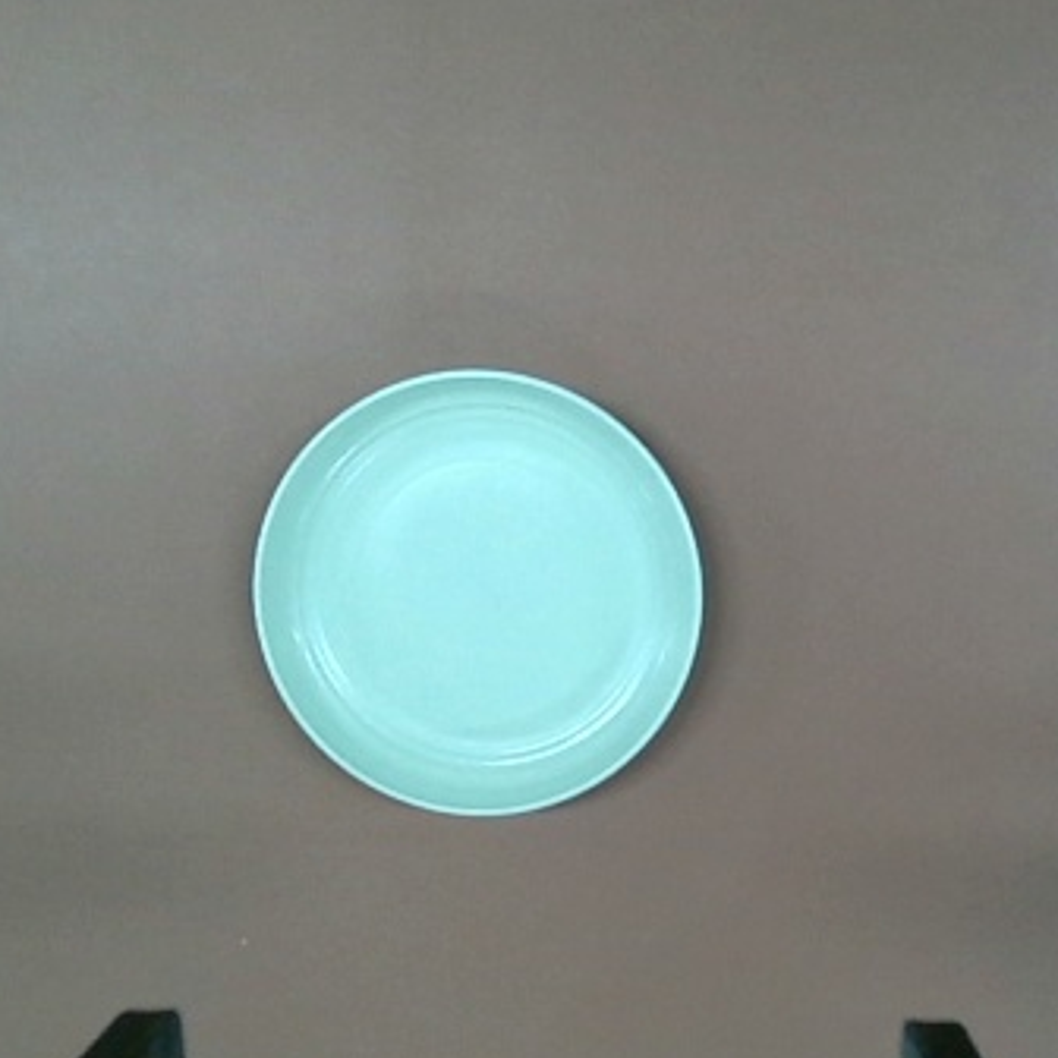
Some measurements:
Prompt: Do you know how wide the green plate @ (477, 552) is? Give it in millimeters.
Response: 198

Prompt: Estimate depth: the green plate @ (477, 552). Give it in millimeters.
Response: 555

